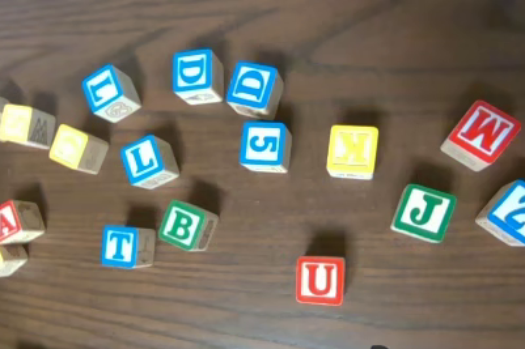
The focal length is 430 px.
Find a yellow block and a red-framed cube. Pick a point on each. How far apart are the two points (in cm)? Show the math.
Yellow block: at (352, 143), depth ≈ 27.6 cm
Red-framed cube: at (321, 269), depth ≈ 28.1 cm
Difference in the image plane ≈ 8.5 cm
Depth difference = 28.1 - 27.6 = 0.5 cm
Straight-line distance = sqrt(difference in the image plane^2 + depth difference^2) = sqrt(8.5^2 + 0.5^2) = 8.5 cm
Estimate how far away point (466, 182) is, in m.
0.283
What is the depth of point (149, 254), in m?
0.341
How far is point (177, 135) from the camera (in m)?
0.347
